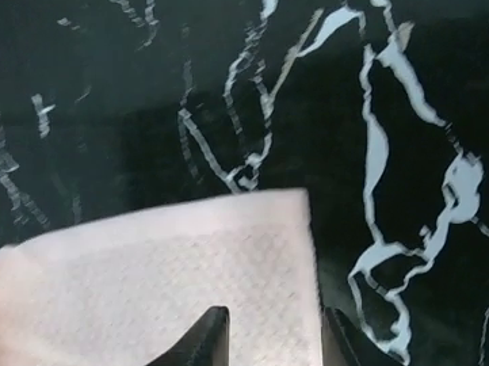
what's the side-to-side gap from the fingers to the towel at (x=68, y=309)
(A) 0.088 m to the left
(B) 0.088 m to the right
(A) 0.088 m to the left
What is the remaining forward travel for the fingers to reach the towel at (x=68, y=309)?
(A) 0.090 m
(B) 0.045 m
(B) 0.045 m
